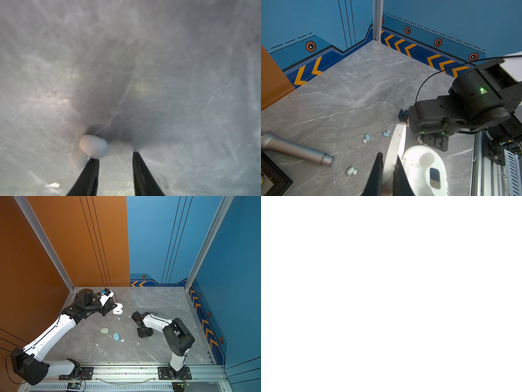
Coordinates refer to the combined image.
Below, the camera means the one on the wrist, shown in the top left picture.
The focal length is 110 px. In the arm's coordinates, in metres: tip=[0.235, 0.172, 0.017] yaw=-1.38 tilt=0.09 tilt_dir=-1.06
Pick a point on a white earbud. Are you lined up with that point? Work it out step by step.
White earbud: at (93, 146)
Going straight down, the gripper lands at: (113, 150)
Offset right in the picture ≈ -0.017 m
Offset up in the picture ≈ 0.014 m
Picture right, in the arm's axes = (cos(yaw), sin(yaw)) = (cos(-1.38), sin(-1.38)) = (0.190, -0.982)
Picture up, in the arm's axes = (-sin(yaw), cos(yaw)) = (0.982, 0.190)
Move = offset right · picture right + offset up · picture up = -0.017 · (0.190, -0.982) + 0.014 · (0.982, 0.190) = (0.011, 0.019) m
Target = tip + move = (0.235, 0.172) + (0.011, 0.019) = (0.246, 0.191) m
Distance to move = √(0.011² + 0.019²) = 0.022 m
Lined up (within 0.02 m)? 0.022 ≥ 0.02, so no
